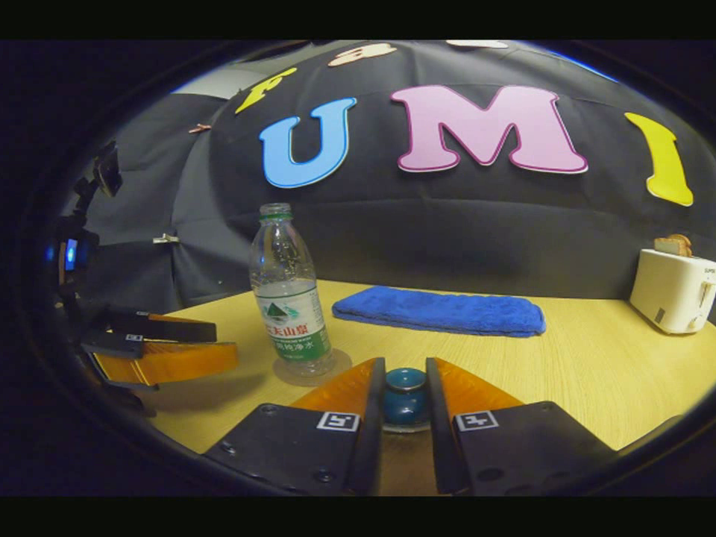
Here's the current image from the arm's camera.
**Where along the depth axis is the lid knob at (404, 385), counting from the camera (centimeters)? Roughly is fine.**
11

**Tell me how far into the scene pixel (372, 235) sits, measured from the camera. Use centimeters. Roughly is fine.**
53

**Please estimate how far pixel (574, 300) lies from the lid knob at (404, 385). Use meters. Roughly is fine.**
0.48

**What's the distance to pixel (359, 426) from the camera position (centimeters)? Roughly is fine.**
6

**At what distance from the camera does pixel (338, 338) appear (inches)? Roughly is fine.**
12

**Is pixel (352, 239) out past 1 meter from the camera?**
no

